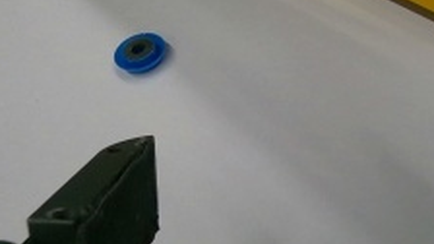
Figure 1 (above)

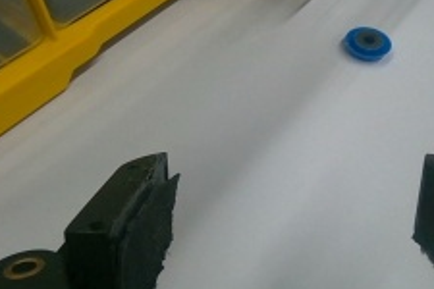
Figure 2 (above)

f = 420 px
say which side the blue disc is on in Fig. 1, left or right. left
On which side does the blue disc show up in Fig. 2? right
